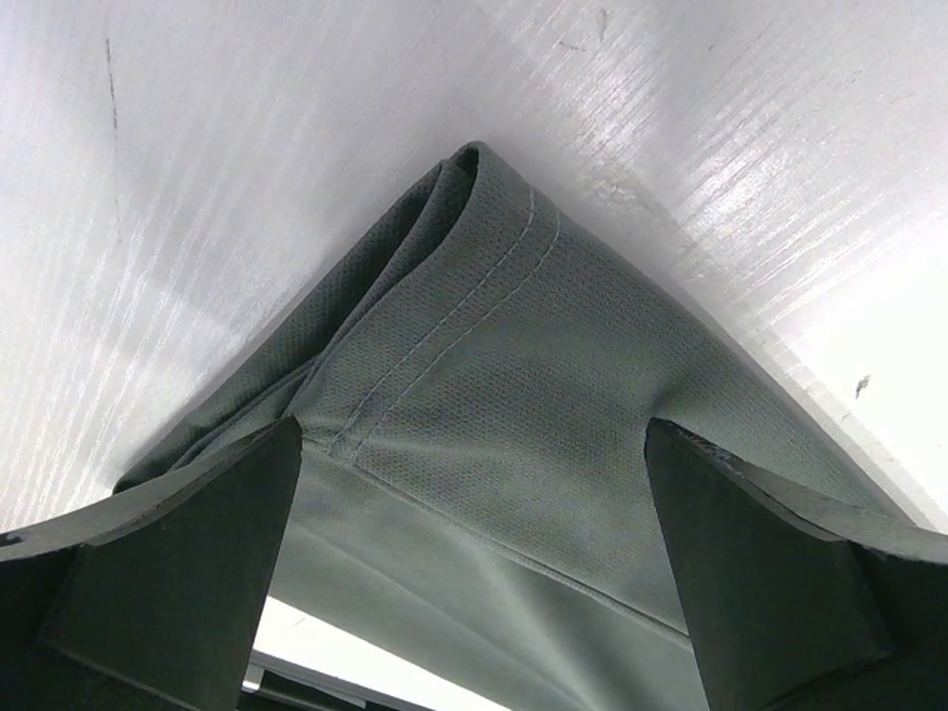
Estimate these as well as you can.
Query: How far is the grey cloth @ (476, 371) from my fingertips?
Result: 0.022 metres
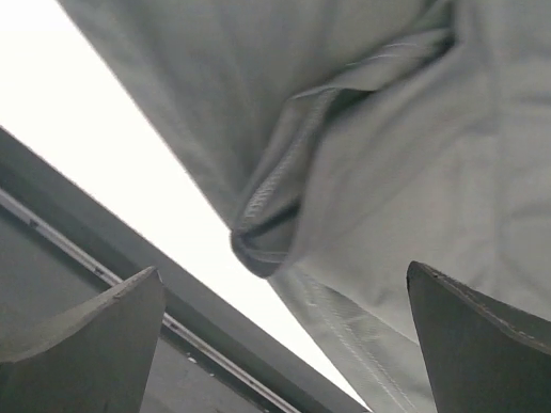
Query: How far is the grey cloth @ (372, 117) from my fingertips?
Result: 0.095 metres
